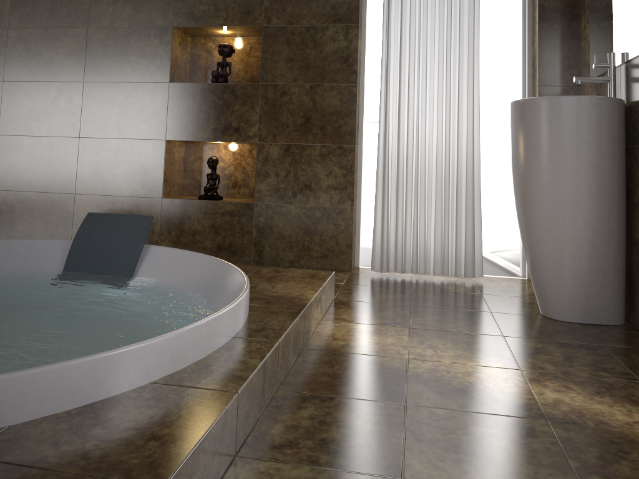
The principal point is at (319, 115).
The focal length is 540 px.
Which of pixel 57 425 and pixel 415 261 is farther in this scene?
pixel 415 261

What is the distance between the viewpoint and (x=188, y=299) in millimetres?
1950

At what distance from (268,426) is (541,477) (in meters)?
0.57

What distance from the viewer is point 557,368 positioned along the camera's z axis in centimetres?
165

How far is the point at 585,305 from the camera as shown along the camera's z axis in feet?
7.00

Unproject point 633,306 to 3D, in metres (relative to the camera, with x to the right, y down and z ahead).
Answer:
(1.24, 0.76, 2.13)

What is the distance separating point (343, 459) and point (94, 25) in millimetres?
3104

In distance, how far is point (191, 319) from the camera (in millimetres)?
1724

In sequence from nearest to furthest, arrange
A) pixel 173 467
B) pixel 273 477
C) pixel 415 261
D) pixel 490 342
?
pixel 173 467 < pixel 273 477 < pixel 490 342 < pixel 415 261

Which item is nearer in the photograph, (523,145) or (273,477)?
(273,477)

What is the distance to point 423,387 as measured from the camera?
1.46m

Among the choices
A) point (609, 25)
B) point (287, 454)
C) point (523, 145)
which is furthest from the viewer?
point (609, 25)

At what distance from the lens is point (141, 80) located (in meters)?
3.39

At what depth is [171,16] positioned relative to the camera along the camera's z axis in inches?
134

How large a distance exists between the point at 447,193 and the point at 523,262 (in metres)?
0.64

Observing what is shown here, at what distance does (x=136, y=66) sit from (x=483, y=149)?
2.47 metres

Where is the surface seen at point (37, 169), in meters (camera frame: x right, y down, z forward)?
(-1.81, 0.35, 3.46)

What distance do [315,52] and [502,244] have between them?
1721 millimetres

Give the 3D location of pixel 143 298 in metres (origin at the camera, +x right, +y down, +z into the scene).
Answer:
(-0.64, 0.66, 1.95)

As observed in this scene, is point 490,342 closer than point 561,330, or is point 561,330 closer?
point 490,342

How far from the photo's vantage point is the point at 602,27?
8.28 feet

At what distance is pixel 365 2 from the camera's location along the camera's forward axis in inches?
131

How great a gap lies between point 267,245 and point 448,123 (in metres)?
1.25
